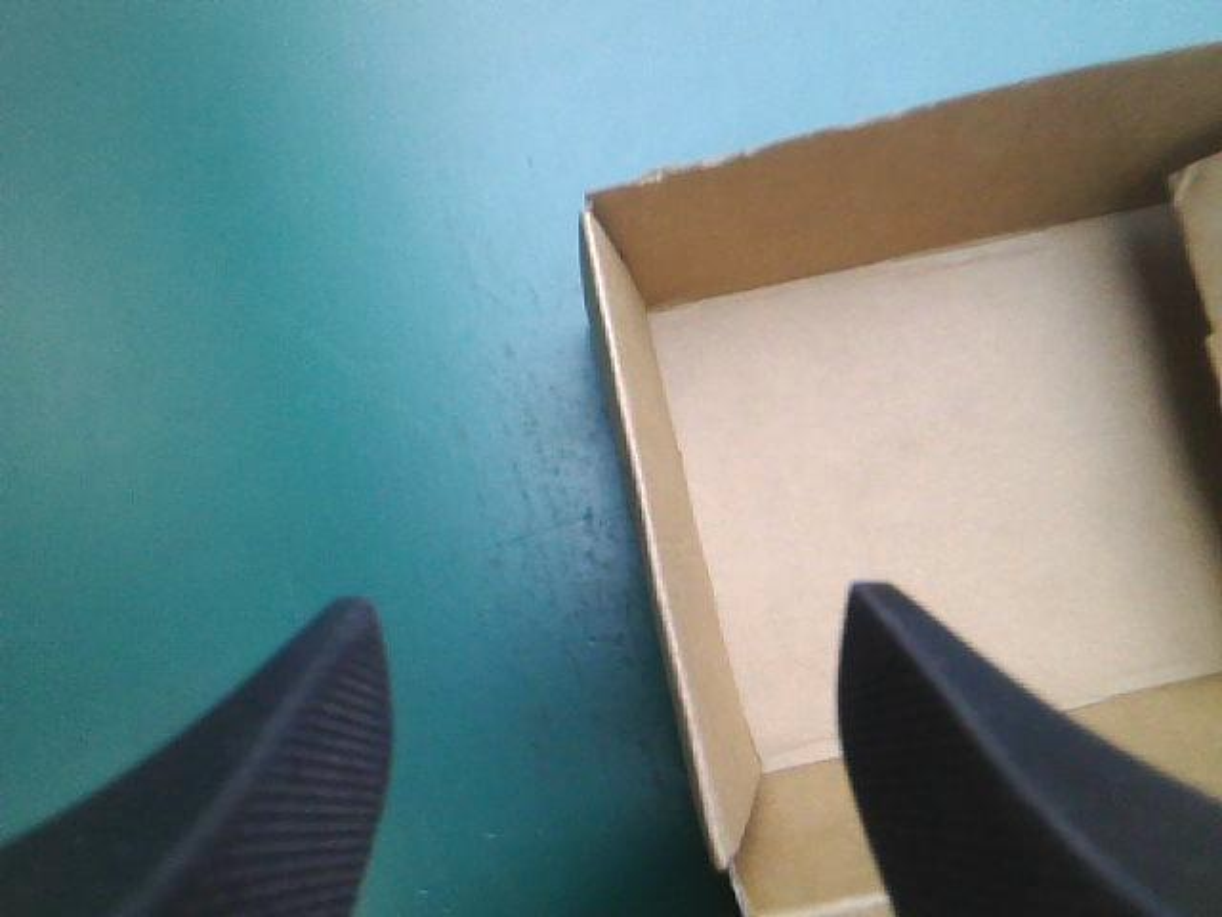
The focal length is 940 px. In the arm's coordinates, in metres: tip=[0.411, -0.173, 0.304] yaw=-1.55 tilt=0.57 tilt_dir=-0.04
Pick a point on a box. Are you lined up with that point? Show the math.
Box: at (902, 344)
Spot straight below the gripper: (588, 628)
Error right in the picture ≈ 0.122 m
Error up in the picture ≈ 0.101 m
Picture right, in the arm's axes = (cos(yaw), sin(yaw)) = (cos(-1.55), sin(-1.55)) = (0.021, -1.000)
Picture up, in the arm's axes = (-sin(yaw), cos(yaw)) = (1.000, 0.021)
Move = error right × picture right + error up × picture up = 0.122 × (0.021, -1.000) + 0.101 × (1.000, 0.021) = (0.104, -0.120) m
Goal = tip + move = (0.411, -0.173) + (0.104, -0.120) = (0.515, -0.293) m
Length of the move = √(0.104² + (-0.120)²) = 0.159 m
Lined up (within 0.02 m)? 0.159 ≥ 0.02, so no
